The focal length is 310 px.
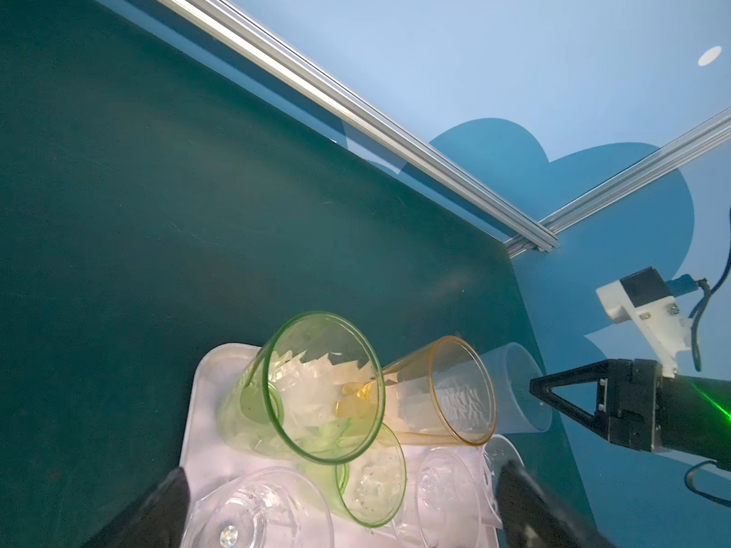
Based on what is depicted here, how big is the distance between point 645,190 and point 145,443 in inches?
34.18

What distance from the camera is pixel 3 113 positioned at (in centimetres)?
23.6

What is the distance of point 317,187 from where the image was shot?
440mm

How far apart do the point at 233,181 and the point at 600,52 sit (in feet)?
1.744

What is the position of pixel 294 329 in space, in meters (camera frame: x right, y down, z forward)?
(-0.043, 0.032, 0.180)

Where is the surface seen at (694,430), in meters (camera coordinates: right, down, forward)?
(0.238, 0.107, 0.236)

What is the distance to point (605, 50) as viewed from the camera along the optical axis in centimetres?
47.2

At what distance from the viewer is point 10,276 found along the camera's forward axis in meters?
0.200

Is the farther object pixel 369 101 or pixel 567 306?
pixel 567 306

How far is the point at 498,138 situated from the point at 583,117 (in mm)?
134

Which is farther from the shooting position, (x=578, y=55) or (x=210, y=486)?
(x=578, y=55)

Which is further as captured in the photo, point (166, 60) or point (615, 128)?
point (615, 128)

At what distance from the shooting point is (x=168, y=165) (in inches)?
12.18

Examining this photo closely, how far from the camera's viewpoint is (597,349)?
634 millimetres

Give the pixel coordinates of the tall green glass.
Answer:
(317,384)

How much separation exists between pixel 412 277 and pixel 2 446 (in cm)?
45.8

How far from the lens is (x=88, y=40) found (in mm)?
309

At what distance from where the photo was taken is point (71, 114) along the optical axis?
26.9cm
